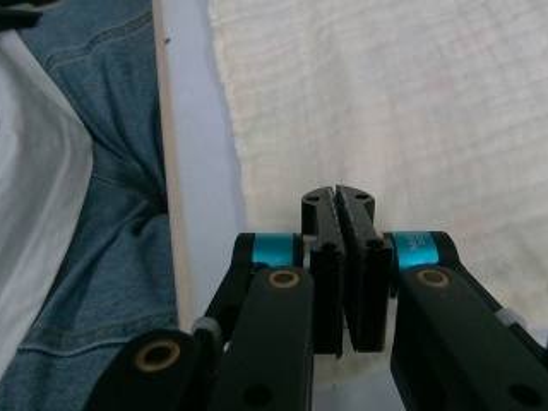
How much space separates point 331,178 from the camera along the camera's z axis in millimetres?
122

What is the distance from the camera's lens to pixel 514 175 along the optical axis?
4.31 inches

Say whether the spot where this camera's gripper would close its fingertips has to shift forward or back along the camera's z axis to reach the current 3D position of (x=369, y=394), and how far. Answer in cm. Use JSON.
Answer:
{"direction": "back", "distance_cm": 2.2}

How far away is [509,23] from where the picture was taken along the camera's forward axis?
0.133 metres

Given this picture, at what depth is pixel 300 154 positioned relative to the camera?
0.422ft

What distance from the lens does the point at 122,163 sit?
0.274 metres

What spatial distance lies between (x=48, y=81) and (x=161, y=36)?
170 mm

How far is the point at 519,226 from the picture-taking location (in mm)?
103

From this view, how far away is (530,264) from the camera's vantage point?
0.098 meters

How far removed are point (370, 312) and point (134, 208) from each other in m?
0.217

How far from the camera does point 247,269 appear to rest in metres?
0.082

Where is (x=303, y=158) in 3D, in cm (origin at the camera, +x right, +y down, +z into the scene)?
(1.0, -1.6, 12.8)

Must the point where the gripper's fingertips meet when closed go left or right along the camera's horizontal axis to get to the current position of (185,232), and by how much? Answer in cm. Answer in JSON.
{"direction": "left", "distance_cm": 4.5}

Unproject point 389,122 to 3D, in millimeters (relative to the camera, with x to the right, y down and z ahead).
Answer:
(40, -29, 126)

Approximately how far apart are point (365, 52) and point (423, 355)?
0.384 ft

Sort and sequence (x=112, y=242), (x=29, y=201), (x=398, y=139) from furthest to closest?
(x=112, y=242) → (x=29, y=201) → (x=398, y=139)

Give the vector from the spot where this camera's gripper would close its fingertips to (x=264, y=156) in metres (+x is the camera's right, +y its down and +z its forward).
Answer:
(-0.019, -0.024, 0.020)

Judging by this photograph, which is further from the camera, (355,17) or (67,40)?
(67,40)

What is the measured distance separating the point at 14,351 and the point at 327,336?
0.195 m

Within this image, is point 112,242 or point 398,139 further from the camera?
point 112,242

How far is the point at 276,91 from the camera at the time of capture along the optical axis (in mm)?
143

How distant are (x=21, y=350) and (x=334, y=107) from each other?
19.9 cm

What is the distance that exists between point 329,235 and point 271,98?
7.9 centimetres

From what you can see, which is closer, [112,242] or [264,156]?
[264,156]

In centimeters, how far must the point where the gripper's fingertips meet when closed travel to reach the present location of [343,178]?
1.9

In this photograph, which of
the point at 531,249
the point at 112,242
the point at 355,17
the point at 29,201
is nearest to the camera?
the point at 531,249

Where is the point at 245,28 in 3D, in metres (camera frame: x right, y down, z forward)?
(-0.012, -0.076, 0.161)
